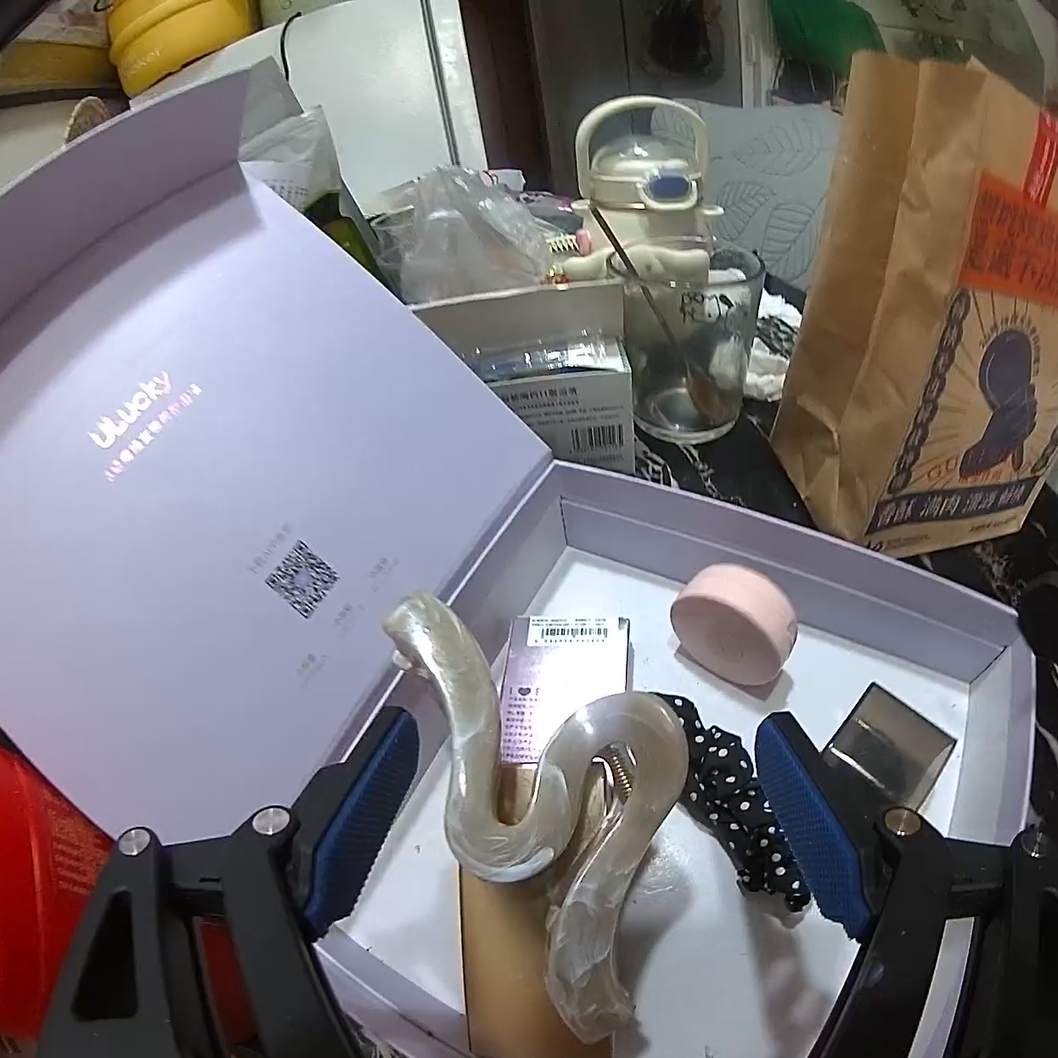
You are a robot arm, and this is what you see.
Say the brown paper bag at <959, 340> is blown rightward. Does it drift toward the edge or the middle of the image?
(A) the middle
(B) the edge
B
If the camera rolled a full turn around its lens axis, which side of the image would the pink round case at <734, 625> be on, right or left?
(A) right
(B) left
A
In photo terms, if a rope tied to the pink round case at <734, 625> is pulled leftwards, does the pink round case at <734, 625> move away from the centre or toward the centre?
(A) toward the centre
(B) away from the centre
A
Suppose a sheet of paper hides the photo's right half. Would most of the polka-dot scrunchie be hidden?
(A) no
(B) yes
B
